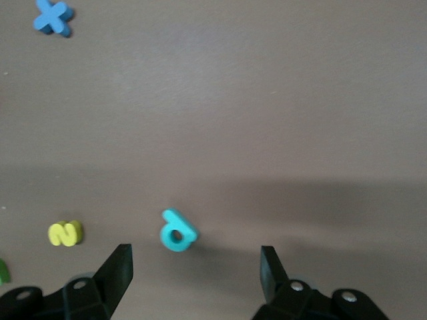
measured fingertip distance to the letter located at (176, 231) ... 4.6 centimeters
